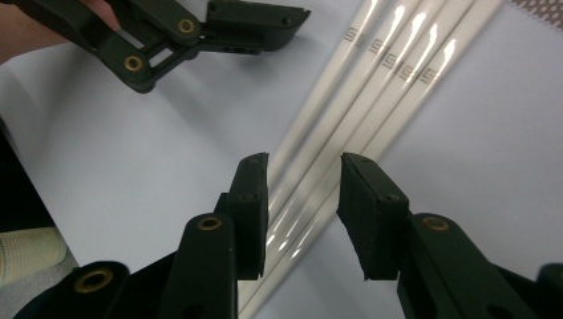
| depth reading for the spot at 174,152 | 6 inches |
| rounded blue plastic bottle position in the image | can't see any rounded blue plastic bottle |
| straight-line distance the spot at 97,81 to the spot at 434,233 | 8 inches |
